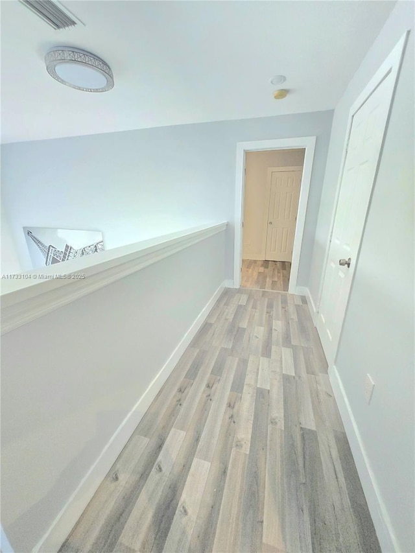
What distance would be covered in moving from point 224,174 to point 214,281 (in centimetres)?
146

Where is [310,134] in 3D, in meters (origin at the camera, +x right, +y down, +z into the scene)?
(1.22, -1.68, 2.47)

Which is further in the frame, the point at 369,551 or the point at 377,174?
the point at 377,174

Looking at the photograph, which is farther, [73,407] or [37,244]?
[37,244]

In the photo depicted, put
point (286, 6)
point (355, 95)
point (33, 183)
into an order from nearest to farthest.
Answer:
1. point (286, 6)
2. point (355, 95)
3. point (33, 183)

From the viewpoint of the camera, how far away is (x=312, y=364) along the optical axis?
5.89ft

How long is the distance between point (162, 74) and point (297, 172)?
11.3 feet

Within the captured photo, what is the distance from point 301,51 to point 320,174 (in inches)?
53.5

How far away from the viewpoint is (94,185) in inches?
136

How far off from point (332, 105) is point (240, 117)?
999mm

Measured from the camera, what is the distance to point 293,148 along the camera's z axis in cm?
255

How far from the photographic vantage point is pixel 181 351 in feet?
6.14

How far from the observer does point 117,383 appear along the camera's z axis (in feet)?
3.65

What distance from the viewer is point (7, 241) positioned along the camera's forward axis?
419 cm

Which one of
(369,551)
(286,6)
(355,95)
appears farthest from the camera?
(355,95)

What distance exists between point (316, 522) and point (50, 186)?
4987mm

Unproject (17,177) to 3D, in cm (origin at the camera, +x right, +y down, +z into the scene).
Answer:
(-339, -177, 374)

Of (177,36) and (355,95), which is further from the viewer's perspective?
(355,95)

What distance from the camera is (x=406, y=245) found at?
86 centimetres

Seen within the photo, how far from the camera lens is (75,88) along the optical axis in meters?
1.80

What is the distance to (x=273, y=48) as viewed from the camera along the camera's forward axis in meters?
1.43

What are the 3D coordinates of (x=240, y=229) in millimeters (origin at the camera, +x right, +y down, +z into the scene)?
(482, -683, 3018)

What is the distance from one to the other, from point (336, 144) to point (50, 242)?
4.85 m
